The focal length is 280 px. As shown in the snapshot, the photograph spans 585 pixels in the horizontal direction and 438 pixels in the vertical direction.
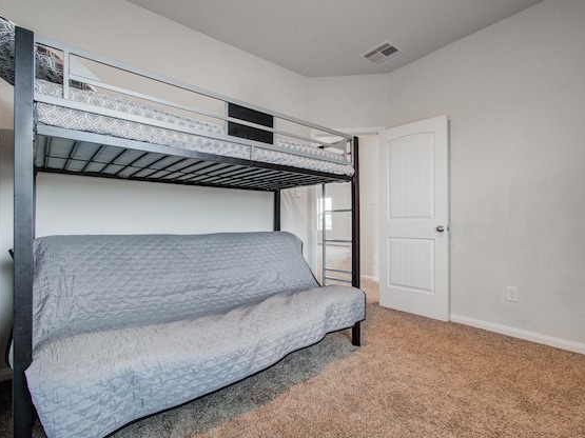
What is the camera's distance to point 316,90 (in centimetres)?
334

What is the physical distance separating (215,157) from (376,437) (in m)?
1.44

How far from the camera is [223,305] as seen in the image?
5.64 feet

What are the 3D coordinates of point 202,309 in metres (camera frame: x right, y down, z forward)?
(-0.51, 0.52, 1.65)

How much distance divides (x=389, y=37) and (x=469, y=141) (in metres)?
1.19

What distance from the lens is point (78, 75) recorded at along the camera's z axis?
114cm

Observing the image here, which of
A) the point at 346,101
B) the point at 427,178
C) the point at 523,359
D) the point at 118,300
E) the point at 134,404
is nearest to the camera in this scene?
the point at 134,404

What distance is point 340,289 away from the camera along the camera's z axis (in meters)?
1.88

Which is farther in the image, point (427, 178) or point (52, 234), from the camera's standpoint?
point (427, 178)

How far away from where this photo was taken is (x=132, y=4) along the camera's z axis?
2182 millimetres

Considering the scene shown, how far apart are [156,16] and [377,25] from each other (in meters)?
1.80

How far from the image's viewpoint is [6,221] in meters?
1.68

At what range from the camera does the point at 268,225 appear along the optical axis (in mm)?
2907

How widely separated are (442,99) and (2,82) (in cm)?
333

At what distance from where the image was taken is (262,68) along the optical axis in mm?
2964

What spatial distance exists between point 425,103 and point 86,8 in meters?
2.91

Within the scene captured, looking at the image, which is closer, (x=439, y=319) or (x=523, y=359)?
(x=523, y=359)

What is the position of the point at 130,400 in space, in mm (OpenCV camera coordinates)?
(-530, 596, 950)

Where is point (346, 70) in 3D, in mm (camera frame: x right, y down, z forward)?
(601, -1648, 3130)

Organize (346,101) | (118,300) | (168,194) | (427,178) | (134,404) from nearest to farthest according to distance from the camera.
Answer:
(134,404) → (118,300) → (168,194) → (427,178) → (346,101)

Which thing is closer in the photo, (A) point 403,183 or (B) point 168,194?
(B) point 168,194

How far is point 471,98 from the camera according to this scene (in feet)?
8.30

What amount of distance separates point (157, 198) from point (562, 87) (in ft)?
10.2
